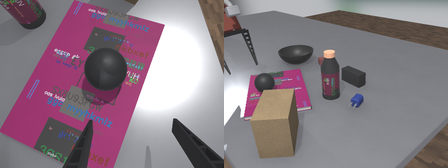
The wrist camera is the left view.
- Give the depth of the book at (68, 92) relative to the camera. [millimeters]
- 220 mm.
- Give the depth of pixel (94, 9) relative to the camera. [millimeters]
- 260 mm.
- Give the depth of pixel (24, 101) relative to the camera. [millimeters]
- 221 mm.
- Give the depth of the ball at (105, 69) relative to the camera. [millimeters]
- 167 mm.
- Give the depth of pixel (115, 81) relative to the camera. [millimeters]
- 176 mm.
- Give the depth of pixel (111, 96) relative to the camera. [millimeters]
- 213 mm.
